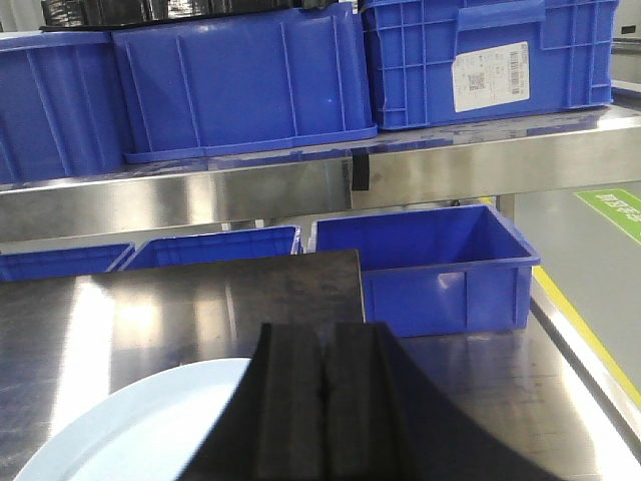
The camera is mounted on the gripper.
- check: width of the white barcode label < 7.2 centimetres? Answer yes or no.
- no
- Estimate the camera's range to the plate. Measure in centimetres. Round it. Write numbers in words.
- thirty-one centimetres
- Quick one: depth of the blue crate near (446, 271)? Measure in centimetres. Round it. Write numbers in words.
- one hundred eight centimetres
